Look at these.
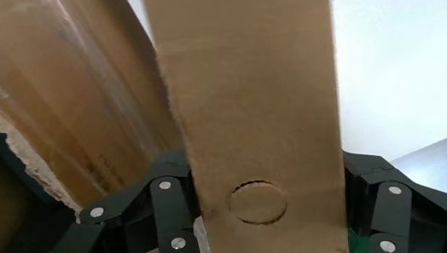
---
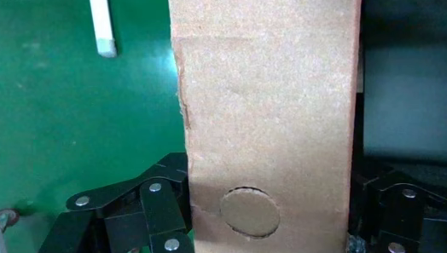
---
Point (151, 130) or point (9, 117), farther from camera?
point (9, 117)
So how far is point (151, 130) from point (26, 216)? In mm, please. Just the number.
1039
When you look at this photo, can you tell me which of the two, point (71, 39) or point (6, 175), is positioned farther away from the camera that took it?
point (6, 175)
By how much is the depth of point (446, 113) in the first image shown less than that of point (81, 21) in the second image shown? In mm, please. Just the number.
923
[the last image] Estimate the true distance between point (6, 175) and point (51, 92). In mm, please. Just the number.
645
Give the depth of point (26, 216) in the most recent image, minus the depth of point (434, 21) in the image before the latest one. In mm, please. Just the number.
1572
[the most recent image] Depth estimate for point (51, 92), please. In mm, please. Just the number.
1498
